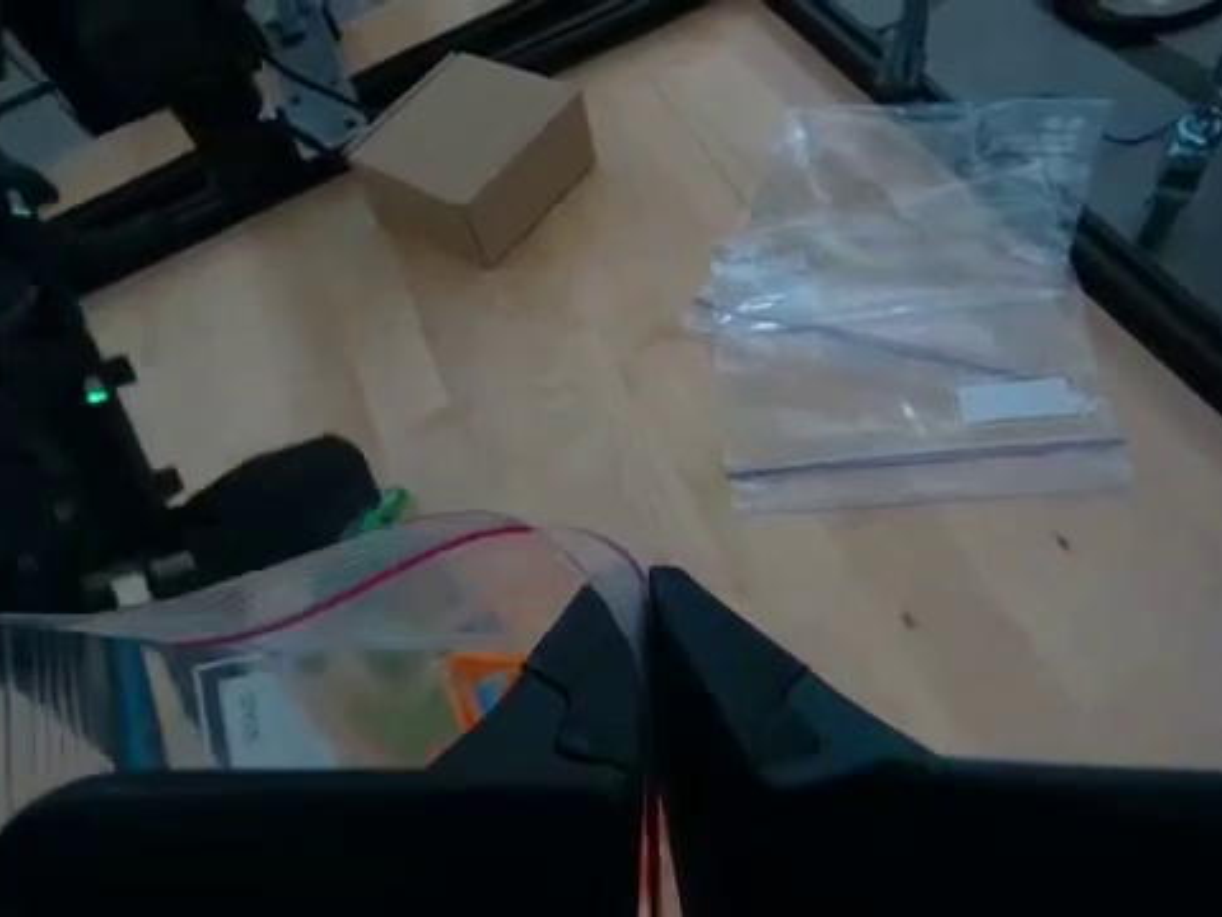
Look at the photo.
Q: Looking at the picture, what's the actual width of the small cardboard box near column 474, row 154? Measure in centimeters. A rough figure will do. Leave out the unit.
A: 12
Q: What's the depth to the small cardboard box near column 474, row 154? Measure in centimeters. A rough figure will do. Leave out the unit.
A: 47
